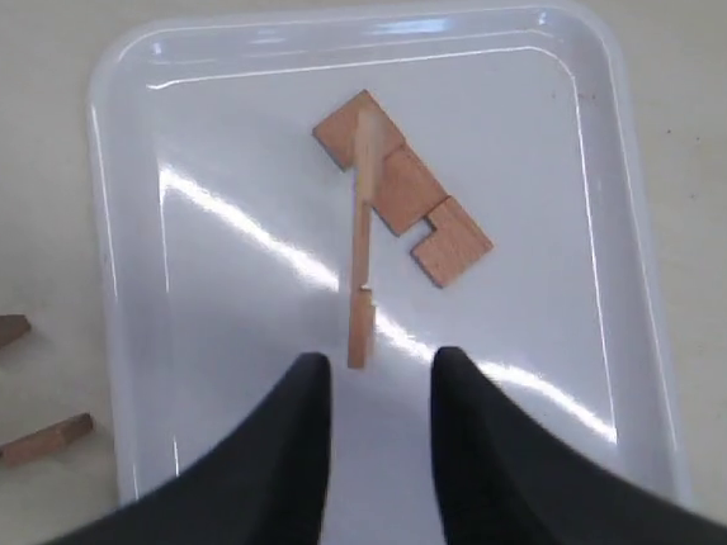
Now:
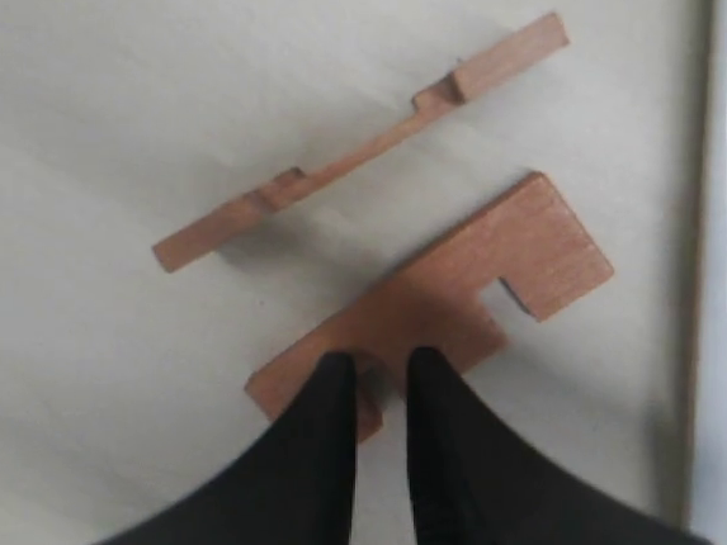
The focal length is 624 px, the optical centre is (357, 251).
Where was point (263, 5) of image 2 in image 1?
out of view
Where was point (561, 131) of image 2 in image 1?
[48, 370]
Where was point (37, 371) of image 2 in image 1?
out of view
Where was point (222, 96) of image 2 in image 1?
out of view
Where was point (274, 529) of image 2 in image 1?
on the gripper
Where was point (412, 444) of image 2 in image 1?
on the gripper
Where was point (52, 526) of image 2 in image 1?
out of view
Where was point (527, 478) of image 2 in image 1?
on the gripper
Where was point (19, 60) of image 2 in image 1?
out of view
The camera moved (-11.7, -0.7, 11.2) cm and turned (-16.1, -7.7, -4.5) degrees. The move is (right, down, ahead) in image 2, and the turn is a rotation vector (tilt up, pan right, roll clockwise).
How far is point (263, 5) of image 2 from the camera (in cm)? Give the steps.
Match in image 1: out of view, so can't triangulate
Depth by eye: about 11.9 cm
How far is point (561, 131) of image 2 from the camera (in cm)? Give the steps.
Match in image 1: (48, 370)
Lens distortion: small
Without the rotation = (48, 370) rotated by (16.1, 7.7, 4.5) degrees = (148, 171)
Parallax in x = 148 - 561 = -413 px
Pixels from centre = 148 - 357 = -209 px
Depth = (focal length * move right - pixels from centre * move ahead) / parallax = (624 * (-11.7) - (-209) * 11.2) / (-413) = (-7300.8 - (-2340.8)) / (-413) = -4960 / (-413) = 12.0 cm
